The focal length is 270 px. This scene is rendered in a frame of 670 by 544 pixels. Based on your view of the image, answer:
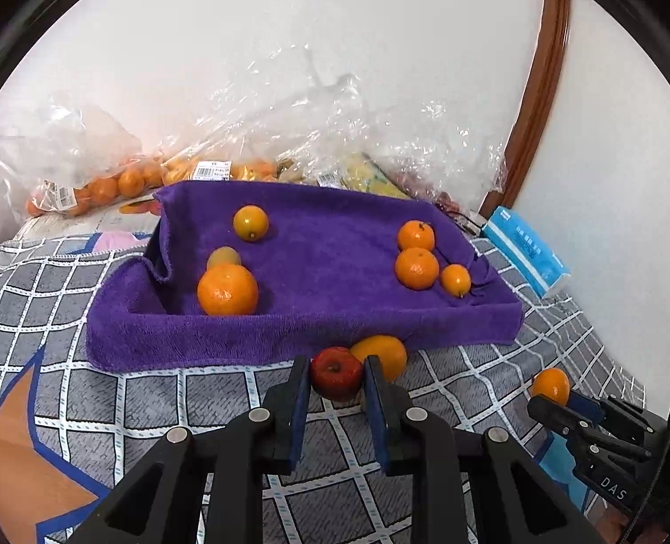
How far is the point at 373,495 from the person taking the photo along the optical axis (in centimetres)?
10.3

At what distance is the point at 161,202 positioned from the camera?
19.2 centimetres

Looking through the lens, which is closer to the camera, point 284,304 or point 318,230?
point 284,304

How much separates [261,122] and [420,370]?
355 millimetres

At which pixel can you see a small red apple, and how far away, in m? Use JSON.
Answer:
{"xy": [336, 376], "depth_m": 0.104}

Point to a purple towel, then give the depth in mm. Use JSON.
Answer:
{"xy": [323, 261], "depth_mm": 251}

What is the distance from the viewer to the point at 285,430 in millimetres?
70

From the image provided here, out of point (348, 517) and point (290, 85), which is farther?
point (290, 85)

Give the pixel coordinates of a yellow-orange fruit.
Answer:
[383, 354]

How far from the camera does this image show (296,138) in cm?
35.2

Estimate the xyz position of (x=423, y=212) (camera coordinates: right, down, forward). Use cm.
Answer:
(12.1, -8.4, 35.6)

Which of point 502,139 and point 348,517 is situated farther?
point 502,139

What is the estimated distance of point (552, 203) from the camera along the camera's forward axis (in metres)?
0.476

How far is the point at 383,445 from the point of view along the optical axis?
2.65 inches

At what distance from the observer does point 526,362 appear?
7.77 inches

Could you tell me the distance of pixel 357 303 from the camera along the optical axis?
216 mm

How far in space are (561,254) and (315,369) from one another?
0.640 meters

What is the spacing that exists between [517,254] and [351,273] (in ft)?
0.937

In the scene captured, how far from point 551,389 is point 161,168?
490mm

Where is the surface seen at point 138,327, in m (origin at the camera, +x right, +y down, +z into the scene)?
(-0.104, 0.027, 0.114)
